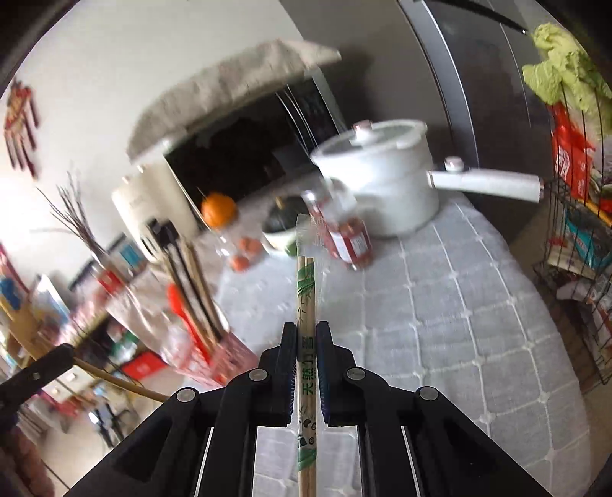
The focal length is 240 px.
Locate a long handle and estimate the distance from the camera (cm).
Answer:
(491, 183), 26.4 cm

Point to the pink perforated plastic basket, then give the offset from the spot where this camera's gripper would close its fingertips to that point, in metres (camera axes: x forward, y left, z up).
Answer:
(230, 356), offset (0.136, 0.097, -0.070)

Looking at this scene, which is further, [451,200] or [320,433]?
[451,200]

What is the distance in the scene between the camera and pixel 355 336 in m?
0.308

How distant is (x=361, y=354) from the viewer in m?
0.283

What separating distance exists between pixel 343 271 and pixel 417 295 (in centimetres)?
14.5

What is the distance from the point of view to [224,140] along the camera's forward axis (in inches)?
19.88

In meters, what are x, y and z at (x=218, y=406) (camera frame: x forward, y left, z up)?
(0.066, 0.030, -0.046)

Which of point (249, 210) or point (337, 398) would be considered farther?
point (249, 210)

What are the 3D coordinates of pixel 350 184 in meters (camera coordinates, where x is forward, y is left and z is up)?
(0.366, -0.070, 0.139)

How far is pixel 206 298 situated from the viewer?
0.749ft

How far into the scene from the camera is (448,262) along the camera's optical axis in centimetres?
32.1

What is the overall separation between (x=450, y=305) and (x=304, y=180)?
52.8cm

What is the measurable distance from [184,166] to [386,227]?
50.1cm

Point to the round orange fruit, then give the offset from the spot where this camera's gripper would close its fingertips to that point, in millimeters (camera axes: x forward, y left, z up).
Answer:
(219, 210), offset (347, 193, 163)

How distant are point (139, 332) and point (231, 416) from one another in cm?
91.5

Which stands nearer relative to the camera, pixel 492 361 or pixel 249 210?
pixel 492 361

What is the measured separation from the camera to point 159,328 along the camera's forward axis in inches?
28.47

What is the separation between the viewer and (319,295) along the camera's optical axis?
1.297ft

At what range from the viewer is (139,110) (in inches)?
22.65
